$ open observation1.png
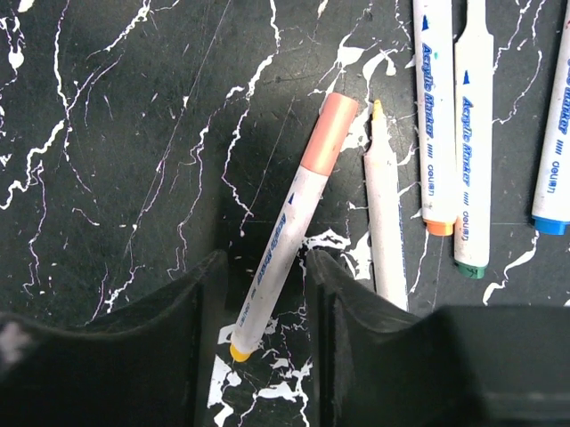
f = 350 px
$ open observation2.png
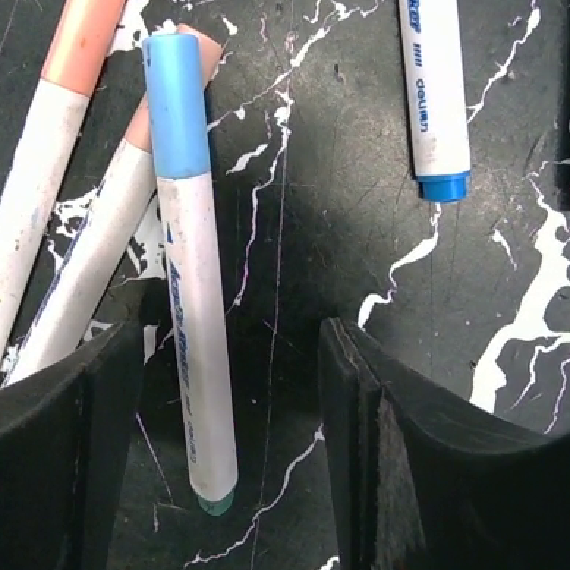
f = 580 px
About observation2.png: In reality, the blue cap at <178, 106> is 1.2 cm wide.
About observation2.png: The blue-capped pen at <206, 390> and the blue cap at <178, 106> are 6.9 cm apart.
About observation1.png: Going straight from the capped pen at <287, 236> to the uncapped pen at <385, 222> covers 3.9 cm.
